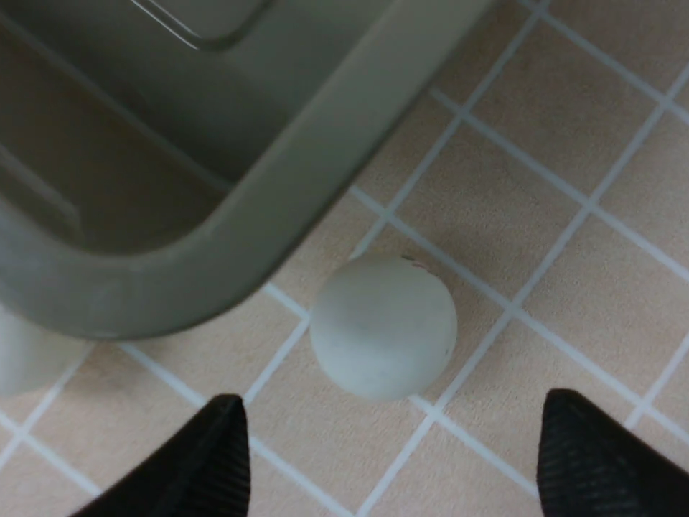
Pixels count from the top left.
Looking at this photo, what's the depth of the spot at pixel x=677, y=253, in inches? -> 7.8
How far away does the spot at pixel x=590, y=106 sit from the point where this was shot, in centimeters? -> 20.3
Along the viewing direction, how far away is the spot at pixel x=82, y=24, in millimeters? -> 209
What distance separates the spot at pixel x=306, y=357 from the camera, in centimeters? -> 19.9
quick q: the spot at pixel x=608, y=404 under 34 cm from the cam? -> Yes.
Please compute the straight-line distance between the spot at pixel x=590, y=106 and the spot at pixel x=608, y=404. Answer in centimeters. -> 9.3
